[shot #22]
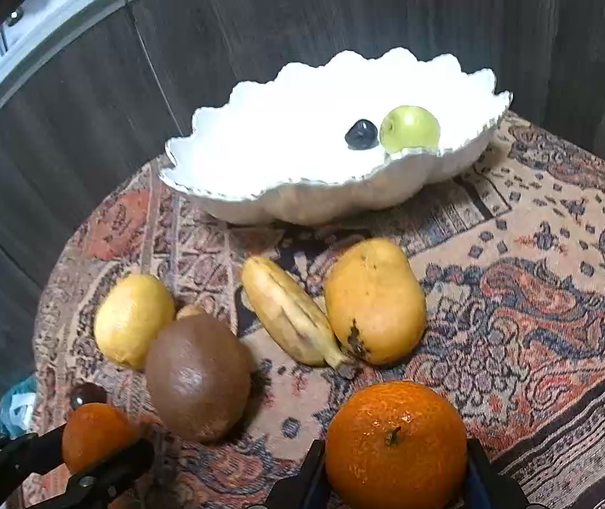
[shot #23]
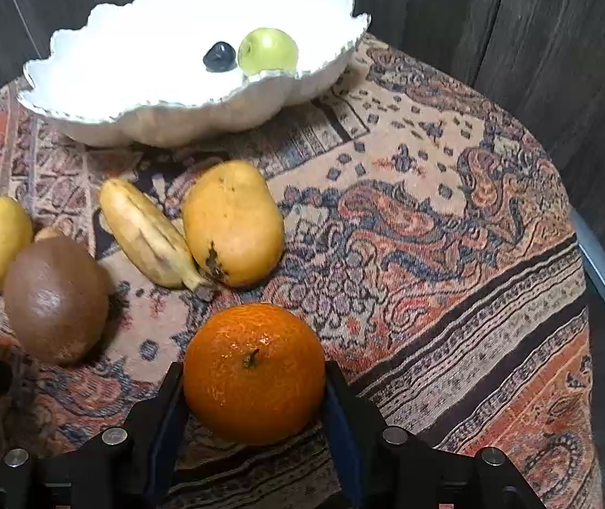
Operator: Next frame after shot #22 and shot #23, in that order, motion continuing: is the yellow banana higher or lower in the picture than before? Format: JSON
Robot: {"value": "higher"}
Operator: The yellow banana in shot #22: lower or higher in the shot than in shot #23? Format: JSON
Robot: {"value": "lower"}
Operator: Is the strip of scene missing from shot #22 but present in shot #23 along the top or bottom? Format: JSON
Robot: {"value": "bottom"}
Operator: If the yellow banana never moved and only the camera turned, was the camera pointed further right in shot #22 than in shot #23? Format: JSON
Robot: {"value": "no"}
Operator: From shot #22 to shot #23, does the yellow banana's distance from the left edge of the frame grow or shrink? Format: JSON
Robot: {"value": "shrink"}
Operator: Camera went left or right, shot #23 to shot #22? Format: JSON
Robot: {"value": "left"}
